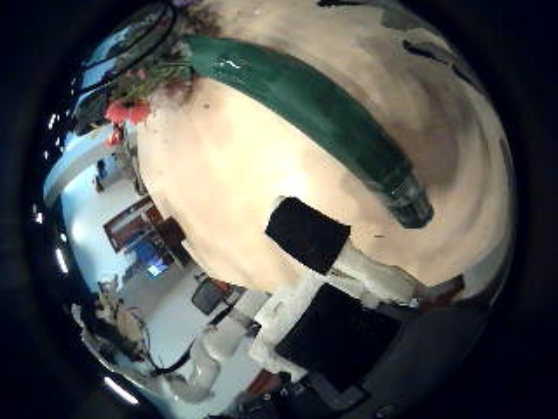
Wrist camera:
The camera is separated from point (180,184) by 267 mm.
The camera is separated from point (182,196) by 294 mm.
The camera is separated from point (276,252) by 206 mm.
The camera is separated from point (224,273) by 448 mm.
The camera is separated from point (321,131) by 66 mm.
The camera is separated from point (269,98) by 62 mm.
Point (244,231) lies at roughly 220 mm from the camera.
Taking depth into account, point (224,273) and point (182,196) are 322 mm apart.
